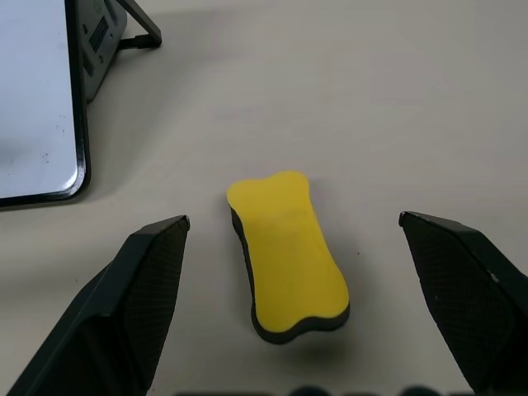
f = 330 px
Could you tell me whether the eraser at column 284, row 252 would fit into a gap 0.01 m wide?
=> No
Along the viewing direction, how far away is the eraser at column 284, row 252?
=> Approximately 12.8 cm.
